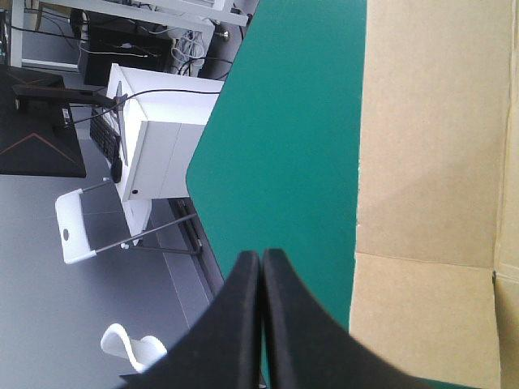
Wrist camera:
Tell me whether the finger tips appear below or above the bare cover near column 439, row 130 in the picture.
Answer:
Below
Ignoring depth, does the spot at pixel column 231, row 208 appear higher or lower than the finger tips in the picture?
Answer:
Higher
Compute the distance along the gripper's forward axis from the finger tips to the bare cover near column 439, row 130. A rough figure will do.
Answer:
Roughly 0.19 meters
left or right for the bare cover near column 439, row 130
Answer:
Right
